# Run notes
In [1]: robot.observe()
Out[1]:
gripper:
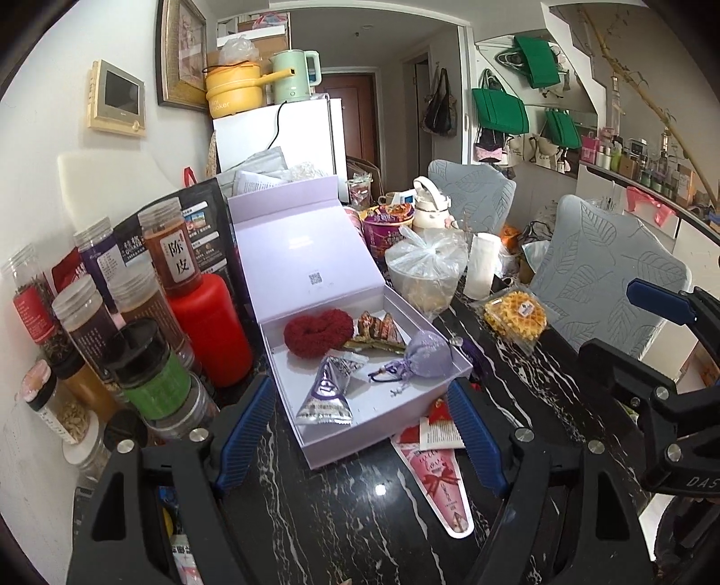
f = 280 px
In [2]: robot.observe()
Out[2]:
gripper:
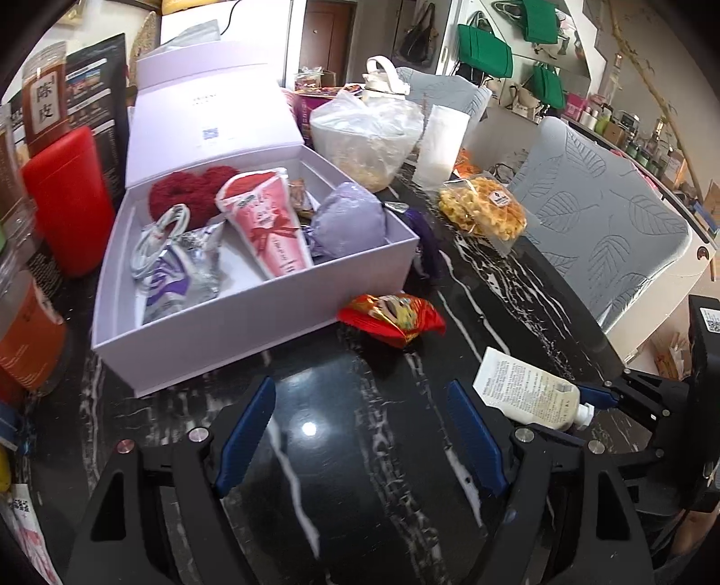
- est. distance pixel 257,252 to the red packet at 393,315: 12.0 centimeters
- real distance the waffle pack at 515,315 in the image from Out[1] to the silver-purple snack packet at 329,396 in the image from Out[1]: 31.1 centimeters
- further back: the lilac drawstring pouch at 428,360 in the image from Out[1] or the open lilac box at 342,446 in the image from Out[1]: the lilac drawstring pouch
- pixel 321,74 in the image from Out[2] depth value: 59.4 centimeters
